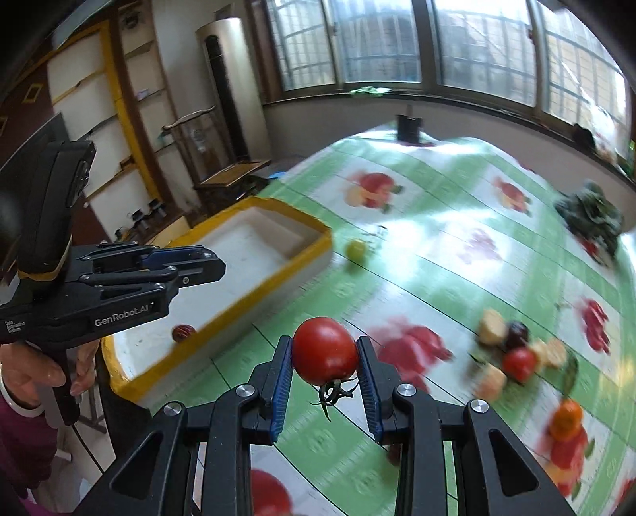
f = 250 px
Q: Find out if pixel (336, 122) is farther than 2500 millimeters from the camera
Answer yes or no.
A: No.
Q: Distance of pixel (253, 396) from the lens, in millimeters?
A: 74 millimeters.
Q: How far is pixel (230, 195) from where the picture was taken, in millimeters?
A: 1357 millimeters.
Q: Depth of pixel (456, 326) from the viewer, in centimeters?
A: 21.0 centimeters.
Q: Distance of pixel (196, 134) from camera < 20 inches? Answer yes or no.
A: No.
